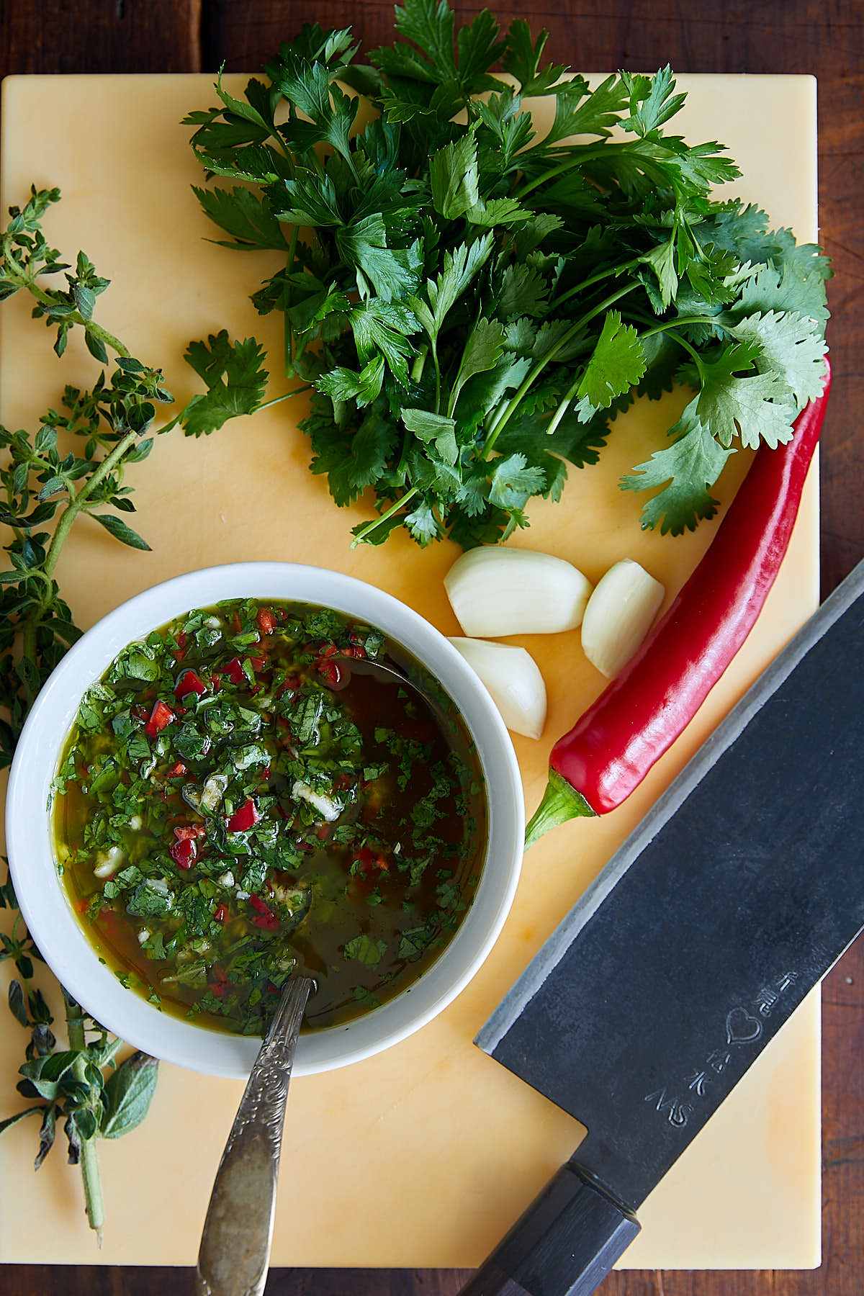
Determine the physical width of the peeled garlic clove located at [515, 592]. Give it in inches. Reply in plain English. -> That'd be about 0.7 in.
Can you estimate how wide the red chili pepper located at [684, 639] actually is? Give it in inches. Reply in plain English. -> Just about 0.6 in.
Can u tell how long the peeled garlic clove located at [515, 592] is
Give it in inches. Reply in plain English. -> Somewhere around 1.2 in.
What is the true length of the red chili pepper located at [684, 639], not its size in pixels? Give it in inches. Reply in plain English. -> close to 4.7 in
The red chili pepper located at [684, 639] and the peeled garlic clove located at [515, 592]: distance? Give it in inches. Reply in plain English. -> It comes to 1.5 in.
